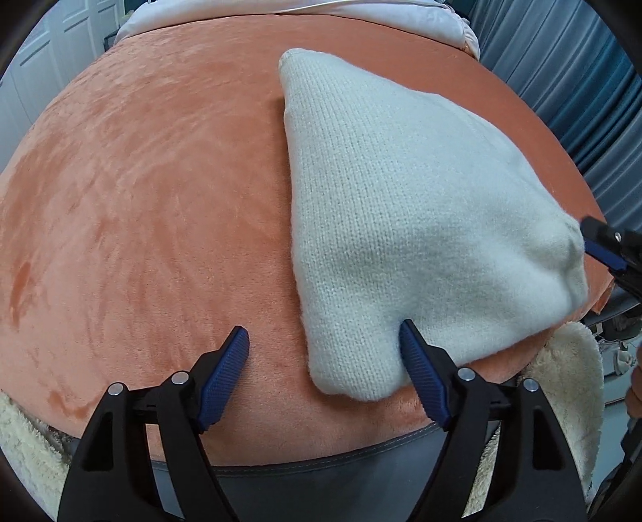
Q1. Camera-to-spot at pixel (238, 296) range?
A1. Approximately 13.8 cm.

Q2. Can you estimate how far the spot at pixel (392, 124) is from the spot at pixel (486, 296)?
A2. Roughly 11.9 cm.

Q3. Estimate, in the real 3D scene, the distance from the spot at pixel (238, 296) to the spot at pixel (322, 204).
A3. They're about 7.0 cm apart.

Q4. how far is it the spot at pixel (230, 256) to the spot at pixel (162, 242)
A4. About 5.1 cm.

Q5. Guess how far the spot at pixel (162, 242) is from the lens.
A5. The camera is 14.1 cm from the spot at pixel (162, 242).

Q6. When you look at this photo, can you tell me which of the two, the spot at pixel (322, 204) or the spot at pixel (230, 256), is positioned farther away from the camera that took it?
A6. The spot at pixel (230, 256) is farther.

